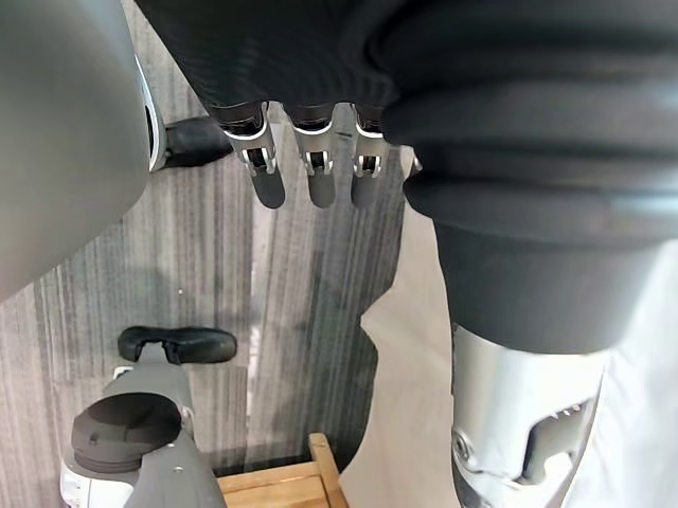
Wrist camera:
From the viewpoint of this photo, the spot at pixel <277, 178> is 169mm away.
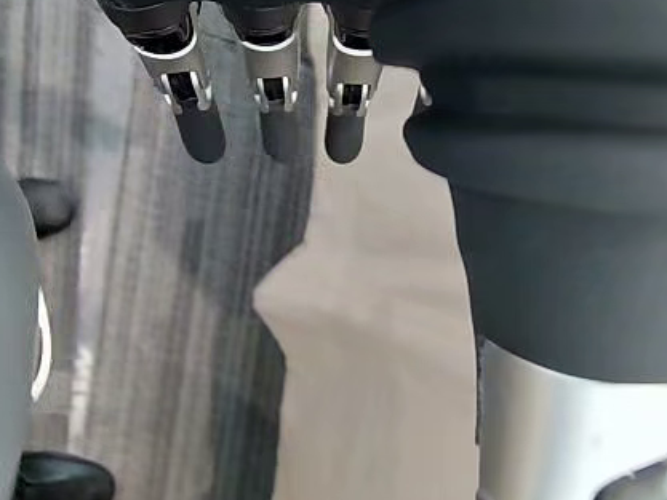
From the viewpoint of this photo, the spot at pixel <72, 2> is 538mm away.
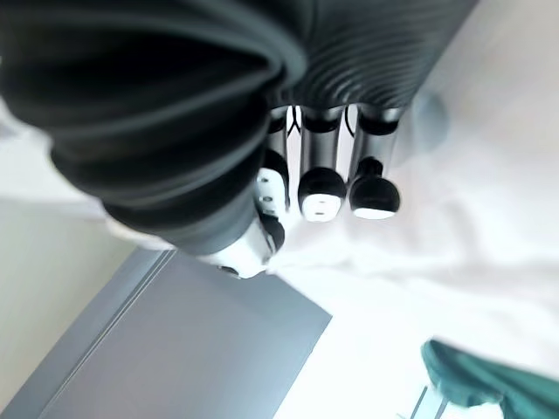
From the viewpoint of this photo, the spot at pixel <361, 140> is 109mm away.
